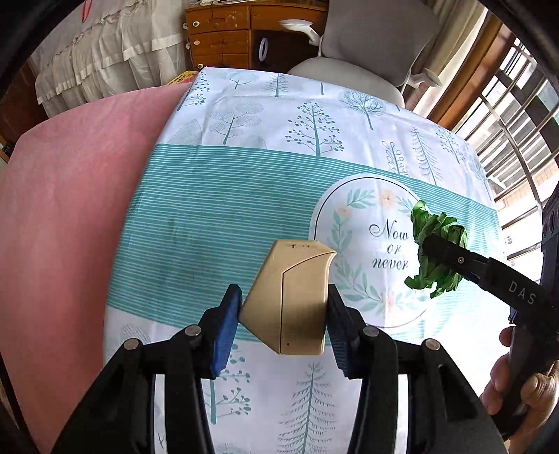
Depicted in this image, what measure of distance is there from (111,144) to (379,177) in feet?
2.061

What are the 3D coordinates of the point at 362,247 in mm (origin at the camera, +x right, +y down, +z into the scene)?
(93, 13, 227)

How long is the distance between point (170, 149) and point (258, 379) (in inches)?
11.75

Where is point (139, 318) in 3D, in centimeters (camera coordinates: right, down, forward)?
(-14.7, 8.7, 18.2)

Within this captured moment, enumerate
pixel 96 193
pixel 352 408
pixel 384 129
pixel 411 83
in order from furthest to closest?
pixel 411 83 → pixel 96 193 → pixel 384 129 → pixel 352 408

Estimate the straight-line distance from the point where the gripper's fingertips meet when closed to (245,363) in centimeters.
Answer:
10.5

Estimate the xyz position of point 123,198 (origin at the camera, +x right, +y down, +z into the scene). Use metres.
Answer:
(-0.330, -0.081, 0.366)

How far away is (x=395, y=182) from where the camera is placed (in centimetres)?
26.4

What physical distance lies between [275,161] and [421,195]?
217 millimetres

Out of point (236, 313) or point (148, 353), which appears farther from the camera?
point (236, 313)

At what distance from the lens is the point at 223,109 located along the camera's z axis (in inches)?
11.19

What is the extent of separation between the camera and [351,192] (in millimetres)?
250

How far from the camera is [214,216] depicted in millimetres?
225

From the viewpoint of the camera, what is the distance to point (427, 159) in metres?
0.293

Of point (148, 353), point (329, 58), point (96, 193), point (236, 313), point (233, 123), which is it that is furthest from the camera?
point (329, 58)

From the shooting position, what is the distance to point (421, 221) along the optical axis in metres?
0.165

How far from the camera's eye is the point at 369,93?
2.108 ft

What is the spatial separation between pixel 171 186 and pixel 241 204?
3.71 inches

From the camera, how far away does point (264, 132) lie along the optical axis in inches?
10.69

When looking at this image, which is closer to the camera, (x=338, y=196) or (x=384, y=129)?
(x=338, y=196)

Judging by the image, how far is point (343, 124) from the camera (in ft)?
0.957

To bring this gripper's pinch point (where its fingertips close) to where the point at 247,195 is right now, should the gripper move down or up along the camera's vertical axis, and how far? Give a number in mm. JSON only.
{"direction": "up", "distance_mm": 81}

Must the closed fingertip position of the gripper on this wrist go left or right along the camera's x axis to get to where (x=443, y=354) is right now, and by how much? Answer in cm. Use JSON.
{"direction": "right", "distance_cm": 5.9}

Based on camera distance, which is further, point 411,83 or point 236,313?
point 411,83

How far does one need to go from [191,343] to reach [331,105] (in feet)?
1.225

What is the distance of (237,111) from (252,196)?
0.155 metres

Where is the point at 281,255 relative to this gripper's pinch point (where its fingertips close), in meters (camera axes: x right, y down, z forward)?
(0.002, -0.024, -0.016)
